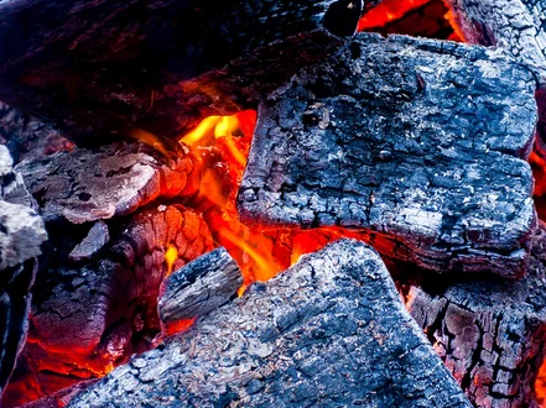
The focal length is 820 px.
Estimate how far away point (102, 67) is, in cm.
33.0
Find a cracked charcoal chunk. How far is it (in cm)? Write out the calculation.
Position in the image: (401, 152)
Edge pixels: (255, 135), (528, 167)
Size in pixels = √((528 - 255)² + (167 - 135)²) = 275 px
Real size ≈ 11.0 cm
Distance from the camera = focal length × real size / size in pixels = 820 × 11.0 / 275 = 32.8 cm
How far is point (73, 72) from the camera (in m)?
0.328
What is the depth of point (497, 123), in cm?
33.3
